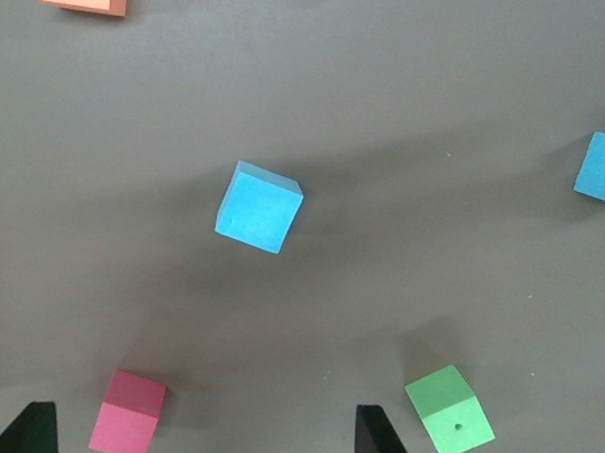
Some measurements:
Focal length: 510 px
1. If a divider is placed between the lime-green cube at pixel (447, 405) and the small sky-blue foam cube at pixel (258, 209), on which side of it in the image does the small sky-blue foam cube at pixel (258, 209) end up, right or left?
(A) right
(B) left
(B) left
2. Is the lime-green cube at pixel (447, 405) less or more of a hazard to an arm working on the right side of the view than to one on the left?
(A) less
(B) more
(B) more
